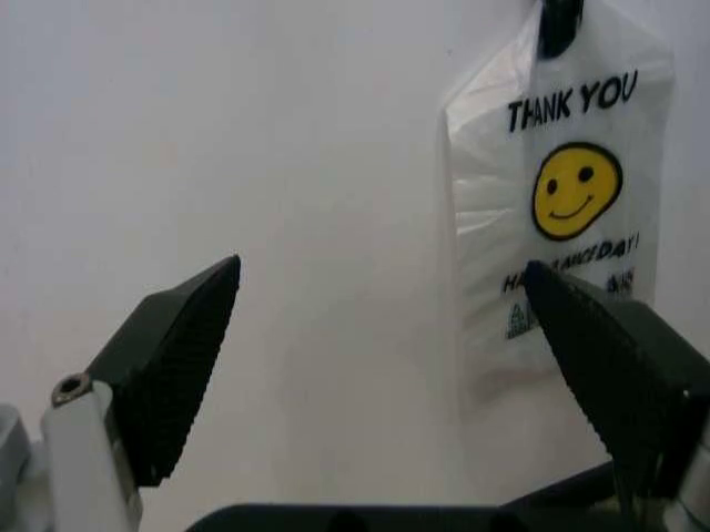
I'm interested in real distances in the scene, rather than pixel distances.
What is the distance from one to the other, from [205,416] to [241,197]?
0.206 m

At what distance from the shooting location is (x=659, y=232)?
50.4 centimetres

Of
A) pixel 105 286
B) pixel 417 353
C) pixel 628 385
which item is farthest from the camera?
pixel 417 353

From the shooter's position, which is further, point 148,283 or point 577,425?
point 577,425

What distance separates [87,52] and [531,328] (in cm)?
54.7

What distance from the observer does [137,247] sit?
0.383 metres

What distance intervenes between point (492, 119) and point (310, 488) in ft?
1.364

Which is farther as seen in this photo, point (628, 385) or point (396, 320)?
point (396, 320)

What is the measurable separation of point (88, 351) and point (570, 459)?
26.61 inches

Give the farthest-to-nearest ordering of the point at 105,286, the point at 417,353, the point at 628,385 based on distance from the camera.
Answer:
the point at 417,353, the point at 105,286, the point at 628,385

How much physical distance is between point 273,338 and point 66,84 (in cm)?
28.0

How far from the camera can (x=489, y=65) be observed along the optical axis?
0.400 metres

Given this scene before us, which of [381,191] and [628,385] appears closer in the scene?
[628,385]

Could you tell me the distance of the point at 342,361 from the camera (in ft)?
1.492

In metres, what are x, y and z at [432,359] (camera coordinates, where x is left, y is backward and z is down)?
(-0.105, -0.476, 0.090)

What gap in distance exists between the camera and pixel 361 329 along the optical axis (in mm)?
450

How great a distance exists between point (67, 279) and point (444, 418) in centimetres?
47.0

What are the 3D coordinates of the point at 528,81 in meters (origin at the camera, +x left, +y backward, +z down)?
(-0.195, -0.397, -0.156)

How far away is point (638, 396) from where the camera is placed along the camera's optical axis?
0.078m

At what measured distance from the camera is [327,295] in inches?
17.03

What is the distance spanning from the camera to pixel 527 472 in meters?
0.550

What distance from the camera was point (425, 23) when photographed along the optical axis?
0.388 meters

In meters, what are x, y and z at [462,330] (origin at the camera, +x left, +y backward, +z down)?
(-0.136, -0.447, 0.058)
